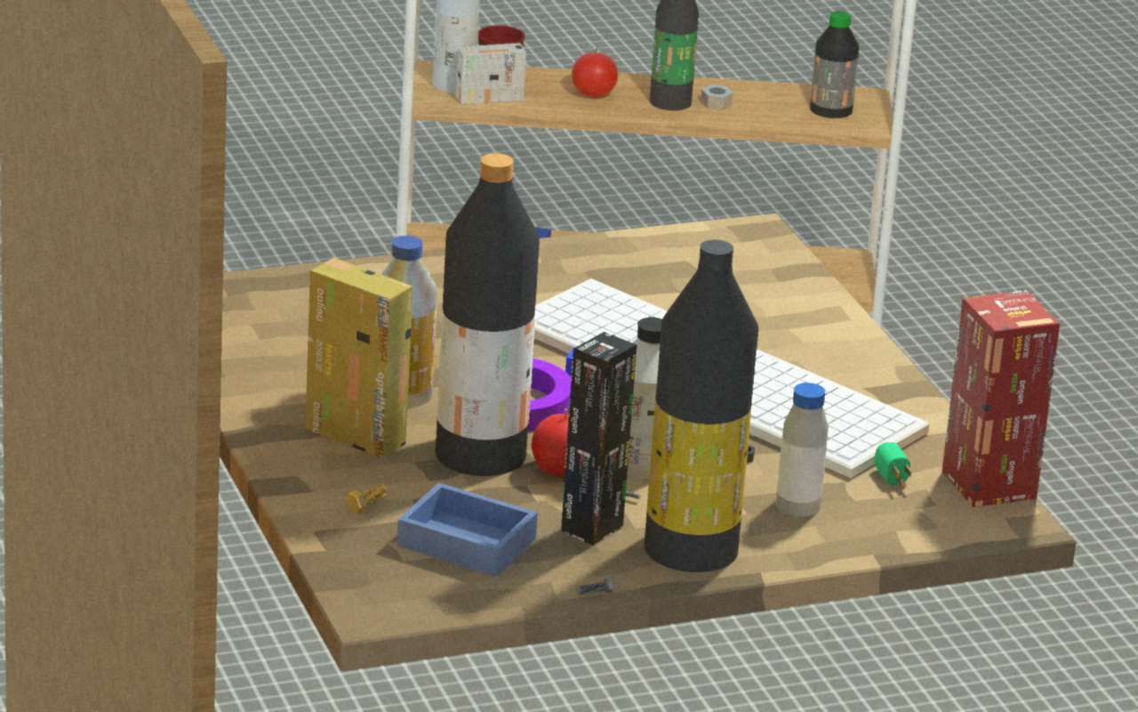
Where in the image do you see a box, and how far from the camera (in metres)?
[1000, 398], 3.627 metres

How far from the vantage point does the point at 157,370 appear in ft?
10.960

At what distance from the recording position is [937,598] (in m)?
5.306

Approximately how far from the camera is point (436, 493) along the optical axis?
358.6cm

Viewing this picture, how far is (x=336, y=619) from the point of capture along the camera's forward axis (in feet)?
11.253

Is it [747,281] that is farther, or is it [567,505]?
[747,281]

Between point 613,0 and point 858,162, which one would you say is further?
point 613,0

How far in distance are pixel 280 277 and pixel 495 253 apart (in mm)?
511

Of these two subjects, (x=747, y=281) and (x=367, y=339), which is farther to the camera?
(x=747, y=281)

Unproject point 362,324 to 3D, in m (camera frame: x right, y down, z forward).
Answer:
(-0.195, -0.030, 3.643)

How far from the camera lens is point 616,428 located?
353.4 centimetres

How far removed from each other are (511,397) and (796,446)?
27.3cm

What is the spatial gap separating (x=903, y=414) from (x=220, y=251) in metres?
0.899

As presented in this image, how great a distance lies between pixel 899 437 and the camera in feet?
12.344

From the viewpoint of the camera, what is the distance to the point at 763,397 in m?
3.815

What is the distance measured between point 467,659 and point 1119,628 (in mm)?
903

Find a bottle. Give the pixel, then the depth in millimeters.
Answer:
(701, 419), 3465 millimeters

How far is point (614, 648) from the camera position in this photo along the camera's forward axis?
16.870ft

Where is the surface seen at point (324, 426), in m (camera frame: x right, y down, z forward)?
(-0.236, 0.068, 3.720)
